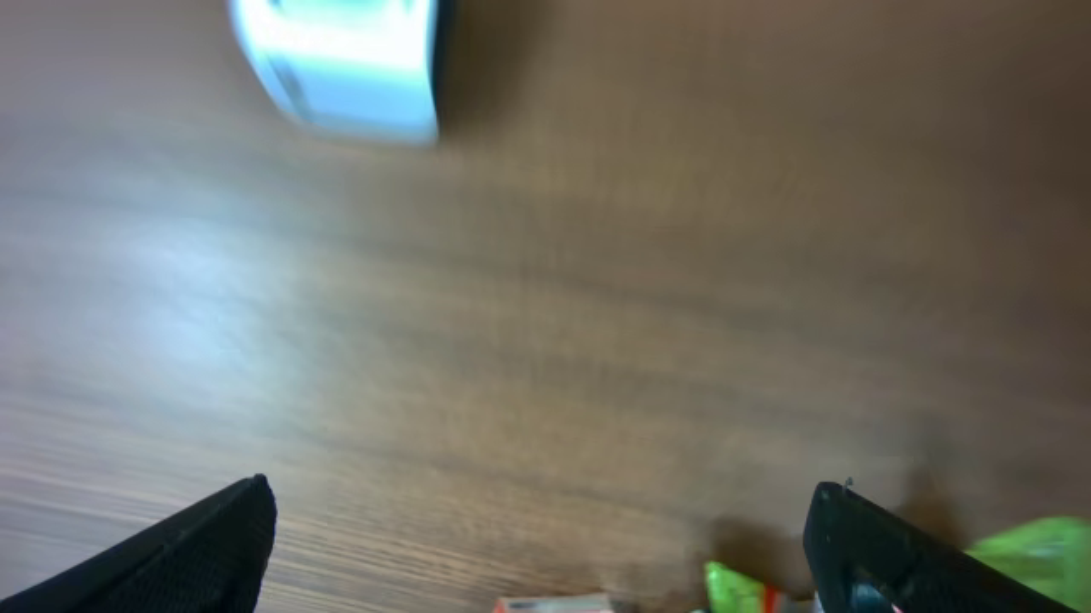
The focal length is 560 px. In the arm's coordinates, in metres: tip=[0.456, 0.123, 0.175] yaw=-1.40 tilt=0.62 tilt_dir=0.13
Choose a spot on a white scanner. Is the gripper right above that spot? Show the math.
White scanner: pixel (338, 51)
Spot straight below the gripper: (529, 445)
Gap right in the image: about -0.090 m
Gap up in the image: about 0.178 m
Image right, in the arm's axes = (cos(yaw), sin(yaw)) = (cos(-1.40), sin(-1.40)) = (0.170, -0.985)
Image up, in the arm's axes = (-sin(yaw), cos(yaw)) = (0.985, 0.170)
Move = gap right * image right + gap up * image up = -0.090 * (0.170, -0.985) + 0.178 * (0.985, 0.170) = (0.160, 0.119) m
Target = tip + move = (0.456, 0.123) + (0.160, 0.119) = (0.616, 0.242) m
Distance to move = sqrt(0.160^2 + 0.119^2) = 0.199 m
Lined up (within 0.02 m)? 0.199 >= 0.02, so no
